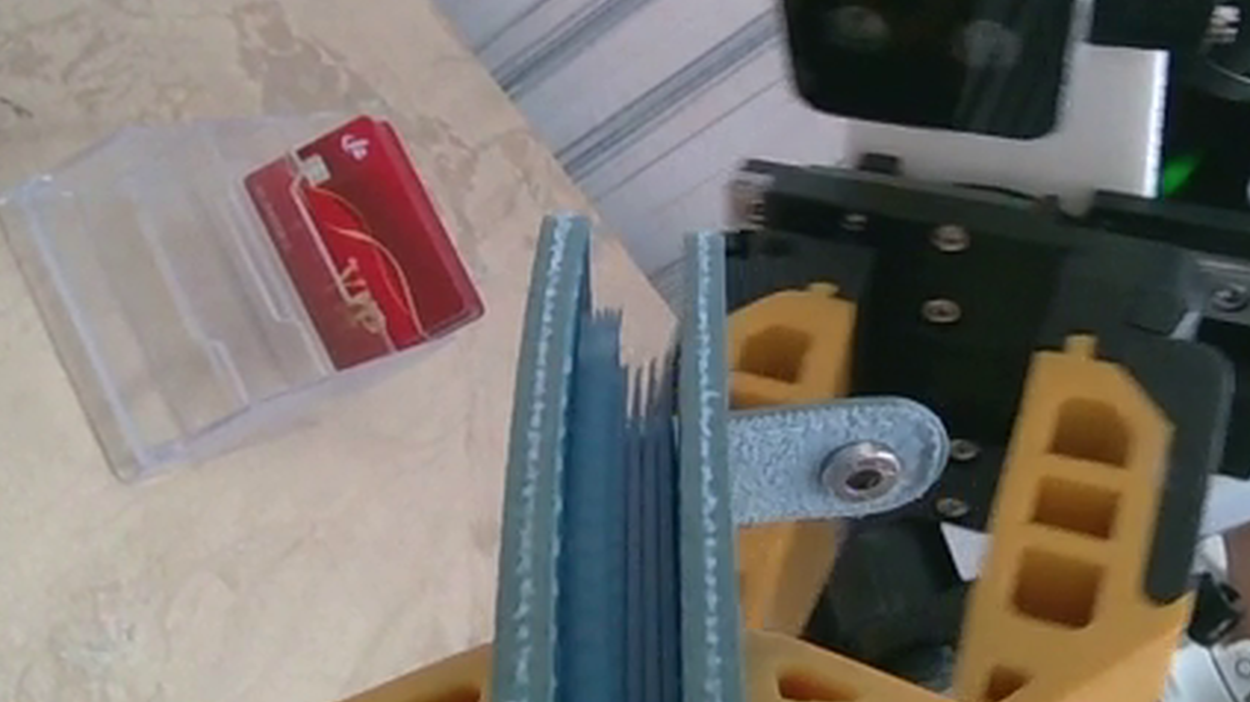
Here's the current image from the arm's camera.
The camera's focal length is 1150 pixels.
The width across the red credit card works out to 5.8 centimeters.
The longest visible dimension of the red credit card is 8.8 centimeters.
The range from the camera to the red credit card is 43.3 centimeters.
